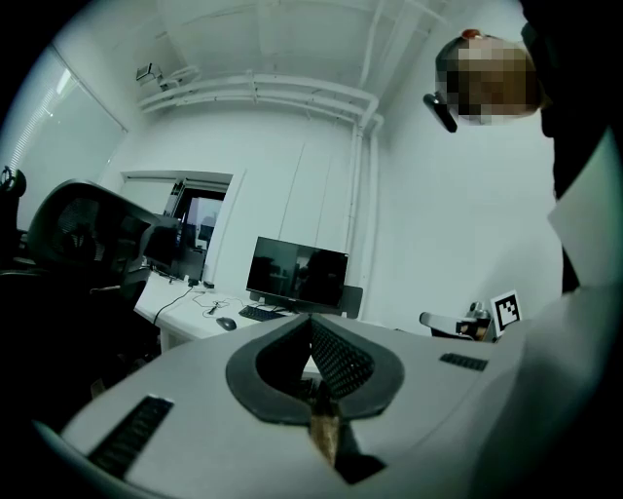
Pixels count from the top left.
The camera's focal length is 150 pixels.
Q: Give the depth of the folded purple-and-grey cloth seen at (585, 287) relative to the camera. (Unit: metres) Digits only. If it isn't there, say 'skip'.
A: skip
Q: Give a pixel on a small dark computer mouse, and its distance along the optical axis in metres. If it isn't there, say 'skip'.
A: (226, 324), 0.52 m
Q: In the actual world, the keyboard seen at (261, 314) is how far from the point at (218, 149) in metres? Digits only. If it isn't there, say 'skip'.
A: 1.65
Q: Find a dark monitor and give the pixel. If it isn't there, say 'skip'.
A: (297, 275)
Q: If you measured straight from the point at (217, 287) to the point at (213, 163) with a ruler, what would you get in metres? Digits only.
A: 1.22
